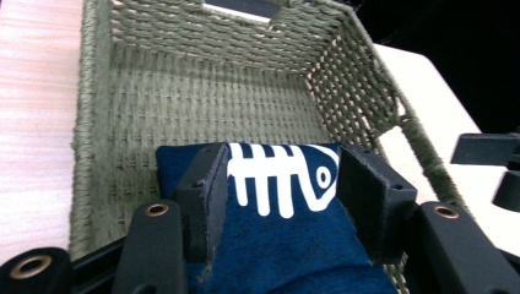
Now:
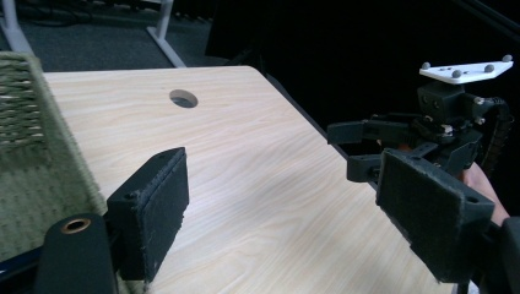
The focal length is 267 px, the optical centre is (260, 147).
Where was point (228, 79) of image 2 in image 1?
[409, 63]
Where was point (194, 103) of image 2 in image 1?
hidden
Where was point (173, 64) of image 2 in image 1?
hidden
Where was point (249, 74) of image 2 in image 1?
[425, 63]
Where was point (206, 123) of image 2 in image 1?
hidden
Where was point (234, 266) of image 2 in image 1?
hidden
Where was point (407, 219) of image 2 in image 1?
on the gripper
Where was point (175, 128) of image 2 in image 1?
hidden
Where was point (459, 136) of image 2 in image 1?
out of view
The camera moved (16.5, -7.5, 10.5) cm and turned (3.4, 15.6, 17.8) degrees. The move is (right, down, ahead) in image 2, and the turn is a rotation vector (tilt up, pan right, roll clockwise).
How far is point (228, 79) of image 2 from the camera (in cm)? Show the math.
In image 1: (409, 63)
Lens distortion: small
With the camera's turn undone = (409, 63) rotated by (-3.4, -15.6, -17.8) degrees = (298, 60)
Shift in x = 298 − 228 = 70 px
Pixels from centre = 298 − 260 = 38 px
Depth = (focal length × move right − pixels from centre × move ahead) ÷ shift = (267 × 16.5 − 38 × 10.5) ÷ 70 = (4405.5 − 399) ÷ 70 = 4006.5 ÷ 70 = 57.2 cm
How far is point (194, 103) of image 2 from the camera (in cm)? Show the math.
In image 1: hidden, so can't triangulate
Estimated depth ≈ 48.6 cm
